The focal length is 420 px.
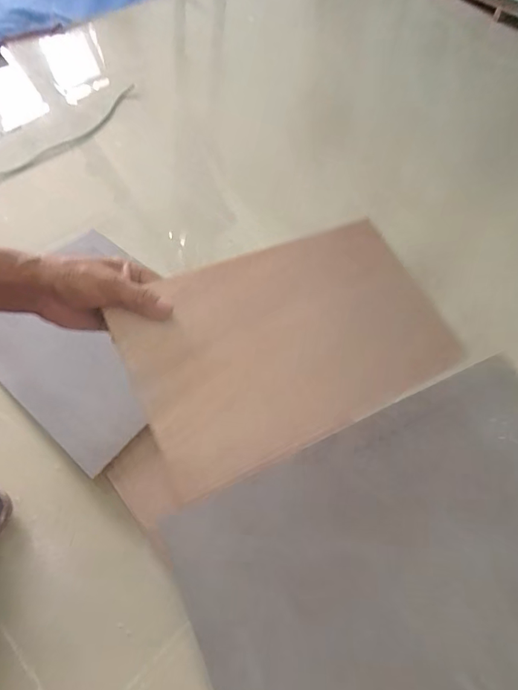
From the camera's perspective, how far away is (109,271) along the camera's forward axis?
0.403 meters

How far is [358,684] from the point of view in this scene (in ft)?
1.456

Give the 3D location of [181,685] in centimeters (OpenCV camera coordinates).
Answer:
(-8.3, 36.4, 45.5)

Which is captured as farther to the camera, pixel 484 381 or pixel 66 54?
pixel 66 54

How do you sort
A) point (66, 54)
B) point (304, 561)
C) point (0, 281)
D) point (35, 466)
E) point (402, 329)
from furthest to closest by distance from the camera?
point (66, 54) > point (35, 466) > point (304, 561) > point (402, 329) > point (0, 281)

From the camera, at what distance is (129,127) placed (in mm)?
913

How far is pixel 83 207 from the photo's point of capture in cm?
90.4

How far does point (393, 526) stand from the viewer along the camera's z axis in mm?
508

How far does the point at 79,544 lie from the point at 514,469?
1.815 feet

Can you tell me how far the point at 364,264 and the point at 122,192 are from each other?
24.79 inches

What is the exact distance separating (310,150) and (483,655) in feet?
3.509

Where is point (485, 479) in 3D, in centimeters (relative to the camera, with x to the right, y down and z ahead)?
(29.2, 17.2, 53.8)

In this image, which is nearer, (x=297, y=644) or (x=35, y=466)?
(x=297, y=644)

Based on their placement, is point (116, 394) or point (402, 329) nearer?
point (402, 329)

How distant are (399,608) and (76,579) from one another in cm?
37.4

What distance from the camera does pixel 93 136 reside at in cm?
86.9

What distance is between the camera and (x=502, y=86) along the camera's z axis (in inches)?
38.99

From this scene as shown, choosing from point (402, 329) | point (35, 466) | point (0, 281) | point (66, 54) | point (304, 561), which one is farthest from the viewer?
point (66, 54)

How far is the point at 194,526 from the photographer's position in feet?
1.673

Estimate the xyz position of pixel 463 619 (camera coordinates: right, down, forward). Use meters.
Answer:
(0.229, 0.308, 0.470)

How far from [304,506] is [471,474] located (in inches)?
8.75

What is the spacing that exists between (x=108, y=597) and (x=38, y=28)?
1.257m

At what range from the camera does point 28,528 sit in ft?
1.714
